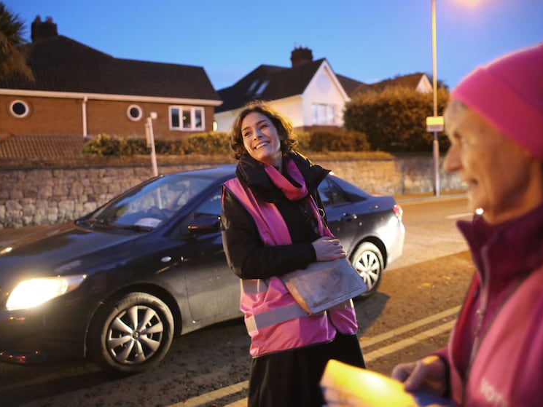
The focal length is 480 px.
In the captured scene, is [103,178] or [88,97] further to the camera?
[88,97]

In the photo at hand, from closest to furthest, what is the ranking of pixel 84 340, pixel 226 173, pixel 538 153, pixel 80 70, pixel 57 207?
pixel 538 153, pixel 84 340, pixel 226 173, pixel 57 207, pixel 80 70

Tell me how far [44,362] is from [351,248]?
11.0 feet

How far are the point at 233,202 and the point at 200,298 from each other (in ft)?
7.27

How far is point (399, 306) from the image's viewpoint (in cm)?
560

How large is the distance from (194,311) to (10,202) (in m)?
10.3

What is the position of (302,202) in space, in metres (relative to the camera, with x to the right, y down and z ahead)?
(0.16, 0.00, 2.39)

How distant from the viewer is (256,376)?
2.22 metres

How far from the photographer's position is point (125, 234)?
4.19m

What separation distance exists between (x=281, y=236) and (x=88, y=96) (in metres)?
26.7

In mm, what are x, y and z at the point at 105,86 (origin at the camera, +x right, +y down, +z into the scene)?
(-9469, -6687, 27261)

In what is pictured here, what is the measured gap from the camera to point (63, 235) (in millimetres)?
4399

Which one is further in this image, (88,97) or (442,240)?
(88,97)

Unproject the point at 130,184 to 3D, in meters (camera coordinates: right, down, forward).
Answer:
(-4.24, -0.57, 14.35)

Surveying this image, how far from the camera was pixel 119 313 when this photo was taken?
151 inches

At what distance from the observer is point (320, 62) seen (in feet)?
117

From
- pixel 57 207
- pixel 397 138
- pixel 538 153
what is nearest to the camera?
pixel 538 153

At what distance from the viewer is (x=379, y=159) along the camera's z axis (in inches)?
848

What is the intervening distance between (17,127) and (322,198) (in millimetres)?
24188

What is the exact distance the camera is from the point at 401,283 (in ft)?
21.6

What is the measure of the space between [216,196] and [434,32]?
18855mm

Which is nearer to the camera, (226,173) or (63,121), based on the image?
(226,173)

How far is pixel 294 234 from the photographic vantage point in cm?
231
